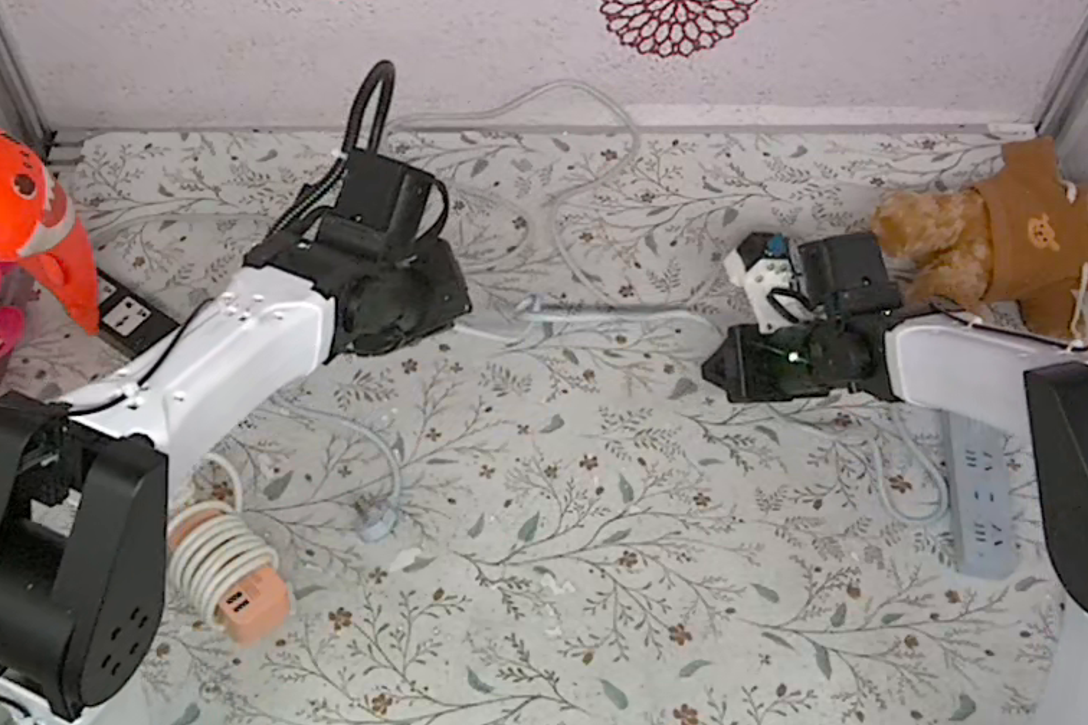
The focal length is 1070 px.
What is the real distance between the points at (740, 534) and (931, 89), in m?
0.615
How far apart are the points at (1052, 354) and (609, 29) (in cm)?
68.1
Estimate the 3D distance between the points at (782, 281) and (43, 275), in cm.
66.1
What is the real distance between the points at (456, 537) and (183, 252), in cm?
43.6
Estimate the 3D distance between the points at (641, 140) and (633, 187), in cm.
8.0
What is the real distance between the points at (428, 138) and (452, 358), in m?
0.304
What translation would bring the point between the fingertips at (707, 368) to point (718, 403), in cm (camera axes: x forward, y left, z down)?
1.0, -1.3, 3.4
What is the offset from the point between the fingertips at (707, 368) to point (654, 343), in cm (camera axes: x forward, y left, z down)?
5.1, 4.3, -1.9
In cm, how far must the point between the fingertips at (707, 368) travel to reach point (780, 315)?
11.3
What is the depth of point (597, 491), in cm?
95.9
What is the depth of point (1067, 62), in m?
1.204
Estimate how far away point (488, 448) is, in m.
0.987
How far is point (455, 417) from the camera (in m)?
1.009
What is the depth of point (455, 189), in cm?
118.9
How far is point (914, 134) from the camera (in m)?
1.250
